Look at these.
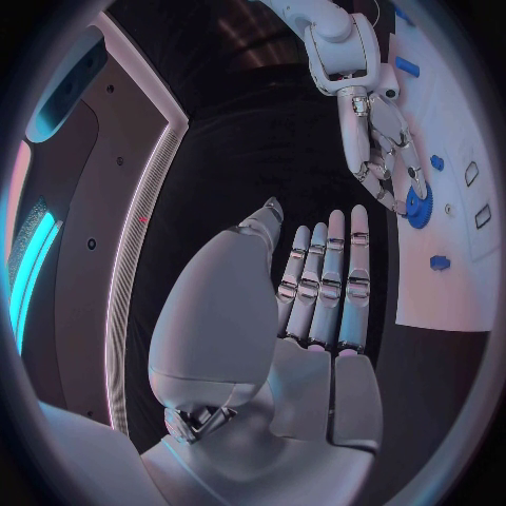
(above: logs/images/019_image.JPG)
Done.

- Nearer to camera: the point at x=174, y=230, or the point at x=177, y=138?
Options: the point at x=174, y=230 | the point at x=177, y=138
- the point at x=174, y=230
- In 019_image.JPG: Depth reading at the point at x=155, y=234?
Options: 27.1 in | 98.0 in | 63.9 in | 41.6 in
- 41.6 in
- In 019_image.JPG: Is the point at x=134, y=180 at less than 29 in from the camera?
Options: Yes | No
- No
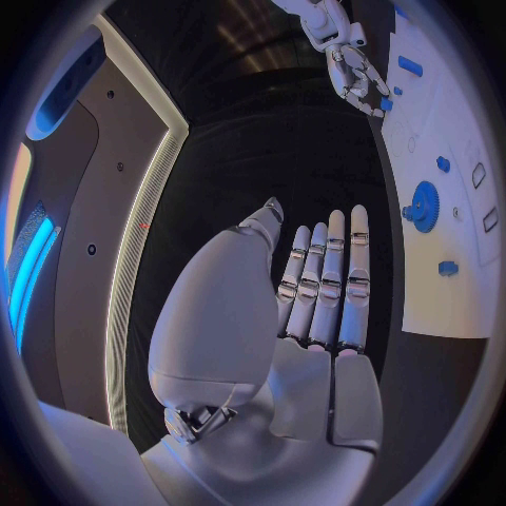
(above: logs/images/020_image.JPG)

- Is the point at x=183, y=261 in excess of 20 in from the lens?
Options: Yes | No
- Yes
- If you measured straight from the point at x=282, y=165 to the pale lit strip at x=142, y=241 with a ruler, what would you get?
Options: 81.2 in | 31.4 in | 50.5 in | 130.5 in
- 50.5 in
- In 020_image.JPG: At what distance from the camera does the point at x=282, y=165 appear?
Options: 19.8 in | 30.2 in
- 30.2 in
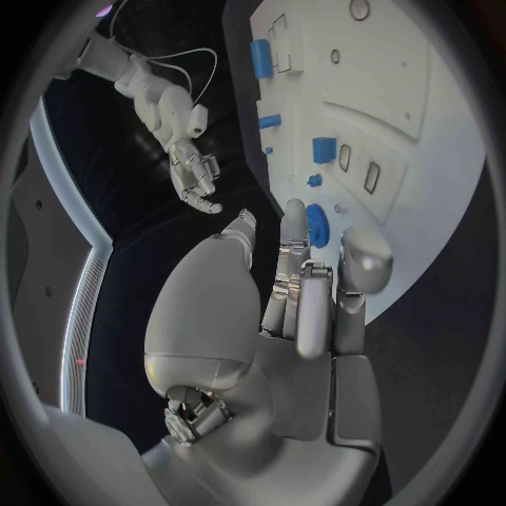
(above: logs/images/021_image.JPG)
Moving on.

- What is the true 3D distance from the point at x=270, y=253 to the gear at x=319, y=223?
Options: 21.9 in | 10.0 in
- 21.9 in
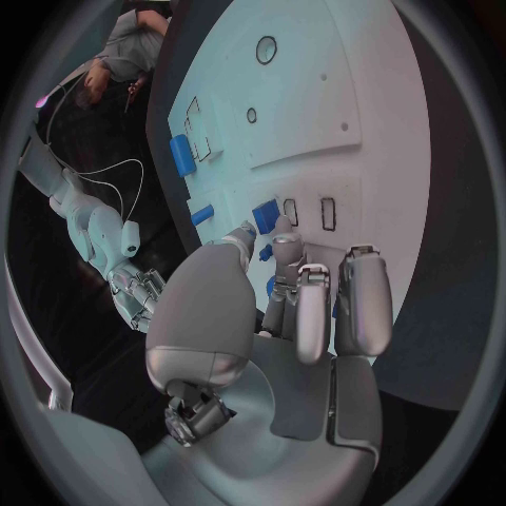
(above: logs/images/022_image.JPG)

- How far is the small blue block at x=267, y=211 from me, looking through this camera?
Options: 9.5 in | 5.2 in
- 5.2 in
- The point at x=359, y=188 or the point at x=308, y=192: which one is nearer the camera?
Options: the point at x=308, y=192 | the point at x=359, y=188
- the point at x=359, y=188
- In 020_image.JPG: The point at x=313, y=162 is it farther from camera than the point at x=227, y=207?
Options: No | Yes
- No
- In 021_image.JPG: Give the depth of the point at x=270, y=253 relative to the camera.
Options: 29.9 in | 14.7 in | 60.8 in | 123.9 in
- 29.9 in
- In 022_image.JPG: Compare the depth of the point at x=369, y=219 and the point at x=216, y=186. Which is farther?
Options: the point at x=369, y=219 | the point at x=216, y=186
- the point at x=216, y=186
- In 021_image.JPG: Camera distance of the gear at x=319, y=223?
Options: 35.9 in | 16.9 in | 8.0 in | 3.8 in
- 8.0 in
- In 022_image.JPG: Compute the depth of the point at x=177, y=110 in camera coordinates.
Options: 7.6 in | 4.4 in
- 7.6 in
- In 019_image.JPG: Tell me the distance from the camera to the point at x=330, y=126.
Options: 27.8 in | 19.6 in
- 27.8 in
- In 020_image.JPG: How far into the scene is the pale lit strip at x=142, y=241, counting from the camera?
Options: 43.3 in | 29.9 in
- 43.3 in
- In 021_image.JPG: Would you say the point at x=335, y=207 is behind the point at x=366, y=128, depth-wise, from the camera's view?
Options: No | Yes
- Yes
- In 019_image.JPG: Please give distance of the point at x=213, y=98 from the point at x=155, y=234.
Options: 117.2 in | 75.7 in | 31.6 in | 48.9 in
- 48.9 in
